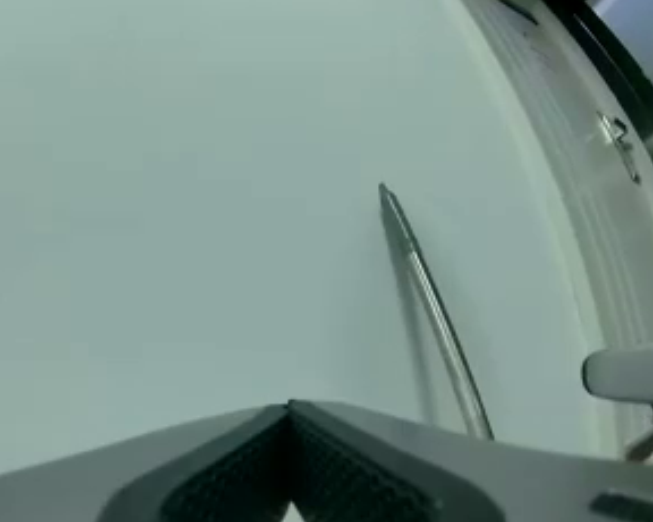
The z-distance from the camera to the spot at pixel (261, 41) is 48 cm.
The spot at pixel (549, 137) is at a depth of 89 cm.
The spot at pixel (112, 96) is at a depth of 34 cm.
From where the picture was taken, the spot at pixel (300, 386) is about 31 cm away.
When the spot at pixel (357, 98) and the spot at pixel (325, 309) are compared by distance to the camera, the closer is the spot at pixel (325, 309).
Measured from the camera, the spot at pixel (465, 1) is 112 cm away.
